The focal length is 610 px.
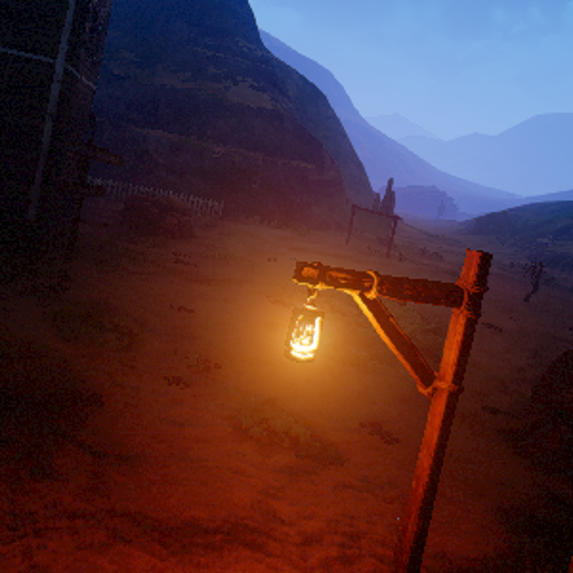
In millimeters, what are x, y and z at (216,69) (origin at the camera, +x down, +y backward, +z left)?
(-16417, -44043, 5294)

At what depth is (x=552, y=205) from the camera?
226ft

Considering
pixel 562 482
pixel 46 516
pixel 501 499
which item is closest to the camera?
pixel 46 516

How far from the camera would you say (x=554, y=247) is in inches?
1882

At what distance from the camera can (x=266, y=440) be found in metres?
8.76

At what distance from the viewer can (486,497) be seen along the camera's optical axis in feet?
28.9

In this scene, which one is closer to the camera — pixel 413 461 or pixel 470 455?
pixel 413 461

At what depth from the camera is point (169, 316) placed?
13.5 metres

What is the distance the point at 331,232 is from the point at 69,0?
25.2 m

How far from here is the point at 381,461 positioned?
909cm

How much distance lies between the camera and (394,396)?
39.0ft

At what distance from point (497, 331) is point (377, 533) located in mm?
13708

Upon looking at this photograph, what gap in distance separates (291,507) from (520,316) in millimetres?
18144

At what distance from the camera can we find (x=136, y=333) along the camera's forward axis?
11883 millimetres

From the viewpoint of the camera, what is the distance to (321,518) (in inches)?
288

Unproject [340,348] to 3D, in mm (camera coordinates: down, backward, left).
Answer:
(1273, -13869, -1151)

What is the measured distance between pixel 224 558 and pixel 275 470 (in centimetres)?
196

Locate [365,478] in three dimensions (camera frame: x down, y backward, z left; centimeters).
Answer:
(242, -853, -100)

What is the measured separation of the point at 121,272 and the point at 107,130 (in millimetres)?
19833

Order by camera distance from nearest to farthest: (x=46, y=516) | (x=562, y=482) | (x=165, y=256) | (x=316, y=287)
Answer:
(x=316, y=287)
(x=46, y=516)
(x=562, y=482)
(x=165, y=256)

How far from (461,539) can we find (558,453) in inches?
138

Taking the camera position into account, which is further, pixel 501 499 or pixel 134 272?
pixel 134 272

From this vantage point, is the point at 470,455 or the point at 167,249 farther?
the point at 167,249
